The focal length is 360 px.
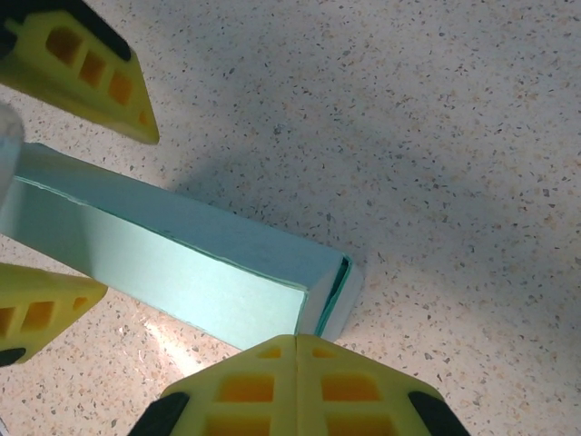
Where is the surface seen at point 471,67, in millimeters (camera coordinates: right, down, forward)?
(115, -98, 224)

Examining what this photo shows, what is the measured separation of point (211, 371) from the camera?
2.80 inches

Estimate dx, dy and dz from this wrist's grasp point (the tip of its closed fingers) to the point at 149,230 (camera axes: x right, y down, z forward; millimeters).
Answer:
(-50, -32, 28)

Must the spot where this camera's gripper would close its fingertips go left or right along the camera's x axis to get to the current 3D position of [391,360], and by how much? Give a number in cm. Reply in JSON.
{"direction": "right", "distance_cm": 5.5}

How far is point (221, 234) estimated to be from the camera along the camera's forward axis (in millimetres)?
127

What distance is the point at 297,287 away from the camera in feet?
0.345

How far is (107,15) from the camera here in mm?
310

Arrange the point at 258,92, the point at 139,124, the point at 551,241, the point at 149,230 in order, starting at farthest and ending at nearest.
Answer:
the point at 258,92 > the point at 551,241 > the point at 139,124 > the point at 149,230

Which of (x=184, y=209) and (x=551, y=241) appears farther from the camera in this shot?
(x=551, y=241)

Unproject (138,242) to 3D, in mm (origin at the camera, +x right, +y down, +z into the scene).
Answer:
(-53, 7, 123)

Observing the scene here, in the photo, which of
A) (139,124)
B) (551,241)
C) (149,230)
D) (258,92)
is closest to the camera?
(149,230)

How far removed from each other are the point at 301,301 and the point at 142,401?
0.183 m

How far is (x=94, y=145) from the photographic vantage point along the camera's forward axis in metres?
0.281

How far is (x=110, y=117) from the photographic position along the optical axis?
13.3cm

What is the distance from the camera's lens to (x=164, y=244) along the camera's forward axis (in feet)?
0.391

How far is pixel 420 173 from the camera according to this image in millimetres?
218

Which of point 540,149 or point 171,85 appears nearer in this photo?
point 540,149

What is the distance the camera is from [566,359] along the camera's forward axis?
0.180 metres

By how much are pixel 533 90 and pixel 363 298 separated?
0.162 m

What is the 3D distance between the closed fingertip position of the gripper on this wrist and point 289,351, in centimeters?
1.5

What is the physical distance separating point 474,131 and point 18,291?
237mm

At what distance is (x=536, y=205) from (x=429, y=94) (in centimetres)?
9.2

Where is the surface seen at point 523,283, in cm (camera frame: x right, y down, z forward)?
(12.6, 3.4, 19.2)

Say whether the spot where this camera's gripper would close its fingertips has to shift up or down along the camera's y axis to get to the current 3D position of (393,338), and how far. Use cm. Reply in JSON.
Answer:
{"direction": "down", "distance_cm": 3.2}

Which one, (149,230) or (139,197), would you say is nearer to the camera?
(149,230)

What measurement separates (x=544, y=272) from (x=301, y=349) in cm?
17.4

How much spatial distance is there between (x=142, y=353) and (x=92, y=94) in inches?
6.91
